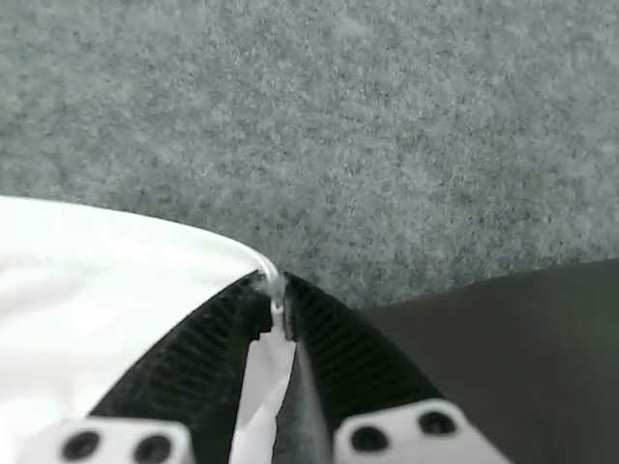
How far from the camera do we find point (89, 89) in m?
0.17

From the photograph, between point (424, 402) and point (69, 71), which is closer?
point (424, 402)

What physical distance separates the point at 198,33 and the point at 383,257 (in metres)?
0.12

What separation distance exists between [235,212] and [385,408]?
10.6 cm

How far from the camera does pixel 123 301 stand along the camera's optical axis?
145mm

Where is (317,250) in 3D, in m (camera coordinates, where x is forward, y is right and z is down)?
(0.175, 0.005, 0.010)

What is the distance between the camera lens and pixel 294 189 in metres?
0.18

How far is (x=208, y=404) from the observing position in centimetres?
8.4

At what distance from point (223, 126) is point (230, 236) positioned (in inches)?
1.76

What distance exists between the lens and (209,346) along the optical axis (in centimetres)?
10.1

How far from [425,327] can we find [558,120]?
0.394 feet

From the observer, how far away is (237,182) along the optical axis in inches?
6.83

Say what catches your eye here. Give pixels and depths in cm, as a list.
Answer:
- dark shirt [502,339]: 16.4 cm

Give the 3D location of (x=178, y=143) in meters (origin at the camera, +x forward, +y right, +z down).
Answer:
(0.173, -0.049, -0.033)

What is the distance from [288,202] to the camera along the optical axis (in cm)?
17.5

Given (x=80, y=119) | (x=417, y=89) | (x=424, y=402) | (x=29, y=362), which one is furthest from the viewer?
(x=417, y=89)

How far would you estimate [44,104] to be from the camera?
16.6 centimetres

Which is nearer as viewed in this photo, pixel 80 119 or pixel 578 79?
pixel 80 119
